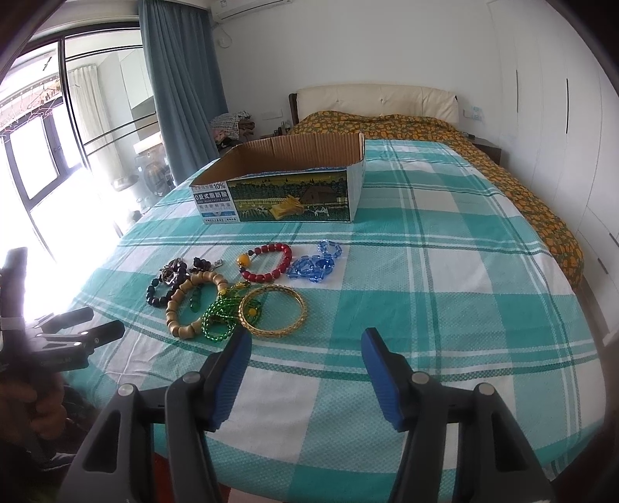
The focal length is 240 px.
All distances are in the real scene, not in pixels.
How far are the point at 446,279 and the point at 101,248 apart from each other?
248.7 cm

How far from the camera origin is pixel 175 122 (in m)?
1.423

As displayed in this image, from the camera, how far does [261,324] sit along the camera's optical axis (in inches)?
9.06

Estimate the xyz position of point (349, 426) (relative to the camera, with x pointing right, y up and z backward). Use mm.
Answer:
(33, -118, -145)

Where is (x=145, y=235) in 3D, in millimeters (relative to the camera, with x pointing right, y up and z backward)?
(-356, 71, -440)

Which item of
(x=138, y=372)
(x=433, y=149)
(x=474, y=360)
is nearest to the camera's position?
(x=474, y=360)

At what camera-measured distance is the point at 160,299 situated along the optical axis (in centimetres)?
26.6

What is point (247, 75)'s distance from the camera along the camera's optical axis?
194.3 cm

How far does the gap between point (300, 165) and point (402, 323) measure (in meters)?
0.411

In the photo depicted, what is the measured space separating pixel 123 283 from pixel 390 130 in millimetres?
2163

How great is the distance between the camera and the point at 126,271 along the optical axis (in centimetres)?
34.9

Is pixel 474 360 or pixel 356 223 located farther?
pixel 356 223

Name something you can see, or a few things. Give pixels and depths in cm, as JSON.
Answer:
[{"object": "cloth", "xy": [444, 279], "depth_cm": 23.2}]

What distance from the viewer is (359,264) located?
27.2 centimetres

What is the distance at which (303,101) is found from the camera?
1.988 metres

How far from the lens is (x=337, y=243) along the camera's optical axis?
0.307m

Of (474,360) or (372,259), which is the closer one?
(474,360)

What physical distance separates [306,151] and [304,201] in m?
0.201
